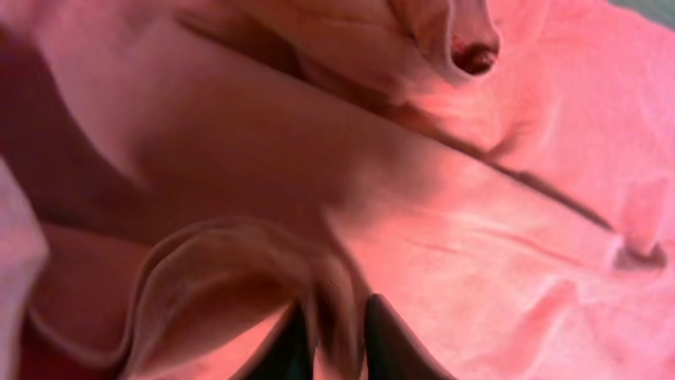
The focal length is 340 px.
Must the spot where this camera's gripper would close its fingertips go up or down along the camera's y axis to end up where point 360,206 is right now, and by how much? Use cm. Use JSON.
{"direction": "up", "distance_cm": 2.8}

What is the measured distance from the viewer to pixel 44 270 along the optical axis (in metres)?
0.100

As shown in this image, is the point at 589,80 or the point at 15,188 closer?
the point at 15,188

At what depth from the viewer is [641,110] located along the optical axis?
7.60 inches

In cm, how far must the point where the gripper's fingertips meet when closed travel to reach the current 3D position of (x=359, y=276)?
4.0

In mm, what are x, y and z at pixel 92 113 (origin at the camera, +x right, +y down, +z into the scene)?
(-72, -23, 99)

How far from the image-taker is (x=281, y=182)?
118 millimetres

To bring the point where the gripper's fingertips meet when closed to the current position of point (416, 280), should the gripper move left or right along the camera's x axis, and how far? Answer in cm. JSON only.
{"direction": "right", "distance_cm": 3.4}

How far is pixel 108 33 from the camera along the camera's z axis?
3.82 inches

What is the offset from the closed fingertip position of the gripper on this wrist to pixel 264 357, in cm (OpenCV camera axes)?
(-1.3, -0.4, -3.4)

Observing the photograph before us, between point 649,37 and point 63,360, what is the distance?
301 millimetres

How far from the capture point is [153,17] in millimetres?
100

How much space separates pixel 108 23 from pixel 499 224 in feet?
0.529

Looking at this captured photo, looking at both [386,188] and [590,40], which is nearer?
[386,188]

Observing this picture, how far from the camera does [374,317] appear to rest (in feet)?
0.252

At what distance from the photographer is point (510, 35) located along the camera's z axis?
150 millimetres

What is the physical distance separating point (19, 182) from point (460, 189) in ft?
0.476

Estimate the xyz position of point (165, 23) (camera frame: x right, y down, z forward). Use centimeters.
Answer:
(-5.3, -5.0, 10.2)

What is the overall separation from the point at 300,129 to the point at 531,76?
0.379 ft

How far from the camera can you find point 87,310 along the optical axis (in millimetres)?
102

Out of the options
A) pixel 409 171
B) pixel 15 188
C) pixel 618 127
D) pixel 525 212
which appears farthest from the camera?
pixel 618 127

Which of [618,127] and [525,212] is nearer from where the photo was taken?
[525,212]

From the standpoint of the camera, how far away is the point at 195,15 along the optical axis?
0.104m

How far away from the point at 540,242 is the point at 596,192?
0.052 m

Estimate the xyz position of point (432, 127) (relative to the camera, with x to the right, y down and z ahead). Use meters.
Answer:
(0.038, -0.026, 0.142)

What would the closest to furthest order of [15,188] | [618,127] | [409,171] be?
[15,188], [409,171], [618,127]
